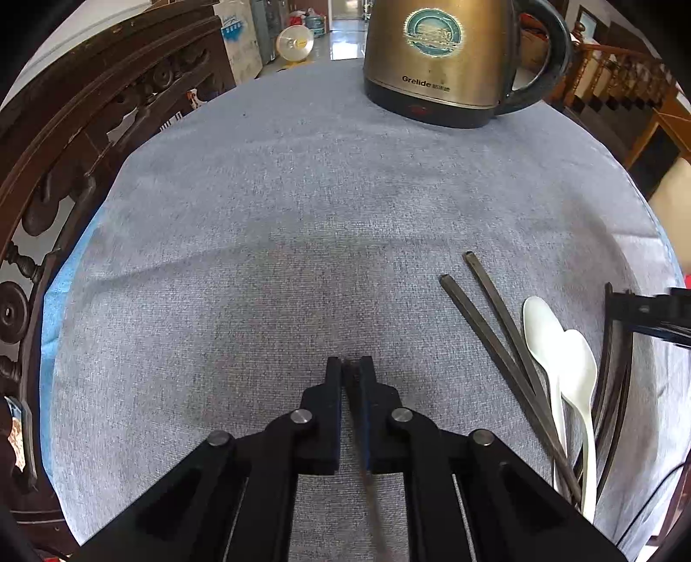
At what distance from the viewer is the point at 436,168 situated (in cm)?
18.4

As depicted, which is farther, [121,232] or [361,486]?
[121,232]

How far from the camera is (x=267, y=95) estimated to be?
0.808 feet

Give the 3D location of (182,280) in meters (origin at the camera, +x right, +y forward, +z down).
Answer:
(-0.106, 0.150, -0.011)

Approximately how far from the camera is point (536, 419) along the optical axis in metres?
0.111

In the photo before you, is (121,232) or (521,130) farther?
(521,130)

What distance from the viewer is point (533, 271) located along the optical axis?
149 millimetres

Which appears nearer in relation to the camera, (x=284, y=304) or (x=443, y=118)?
(x=284, y=304)

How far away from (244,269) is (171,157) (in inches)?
7.35

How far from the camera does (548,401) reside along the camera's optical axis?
0.116m

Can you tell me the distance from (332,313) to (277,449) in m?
0.085

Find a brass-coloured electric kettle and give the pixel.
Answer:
(436, 56)

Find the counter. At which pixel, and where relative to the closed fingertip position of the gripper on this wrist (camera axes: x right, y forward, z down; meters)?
[281, 238], offset (-0.040, 0.030, -0.071)

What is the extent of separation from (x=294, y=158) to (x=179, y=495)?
0.725 feet

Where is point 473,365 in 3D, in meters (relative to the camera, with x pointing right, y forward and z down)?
(0.070, 0.128, 0.037)

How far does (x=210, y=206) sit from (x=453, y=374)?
0.650 feet

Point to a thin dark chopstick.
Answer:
(361, 451)

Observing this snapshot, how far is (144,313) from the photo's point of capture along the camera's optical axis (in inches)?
5.57

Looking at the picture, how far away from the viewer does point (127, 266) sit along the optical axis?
15.6 centimetres

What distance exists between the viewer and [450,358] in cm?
13.0
